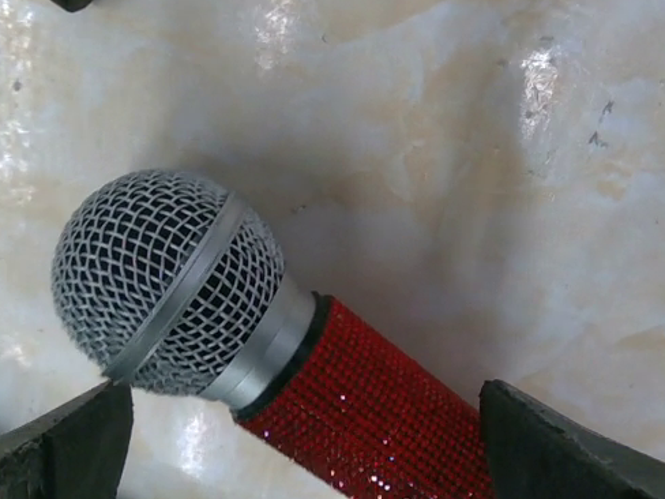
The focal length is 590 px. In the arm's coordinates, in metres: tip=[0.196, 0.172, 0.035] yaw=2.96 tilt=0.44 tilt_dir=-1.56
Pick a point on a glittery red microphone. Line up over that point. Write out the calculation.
Glittery red microphone: pixel (186, 311)
Going straight down, the gripper lands at: (305, 389)
Error right in the image ~ -0.020 m
Error up in the image ~ 0.033 m
Image right, in the arm's axes = (cos(yaw), sin(yaw)) = (cos(2.96), sin(2.96)) = (-0.984, 0.181)
Image up, in the arm's axes = (-sin(yaw), cos(yaw)) = (-0.181, -0.984)
Move = error right * image right + error up * image up = -0.020 * (-0.984, 0.181) + 0.033 * (-0.181, -0.984) = (0.014, -0.036) m
Target = tip + move = (0.196, 0.172) + (0.014, -0.036) = (0.210, 0.136) m
Distance to move = sqrt(0.014**2 + (-0.036)**2) = 0.039 m
Lined up already (within 0.02 m)? 0.039 >= 0.02, so no
